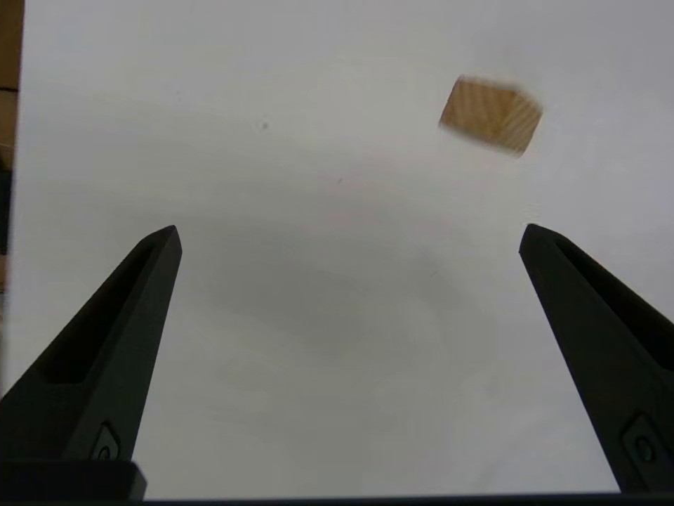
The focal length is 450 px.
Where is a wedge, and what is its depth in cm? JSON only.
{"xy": [491, 115], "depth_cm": 23.4}
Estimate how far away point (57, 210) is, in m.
0.268
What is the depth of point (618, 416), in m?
0.083
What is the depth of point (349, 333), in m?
0.274
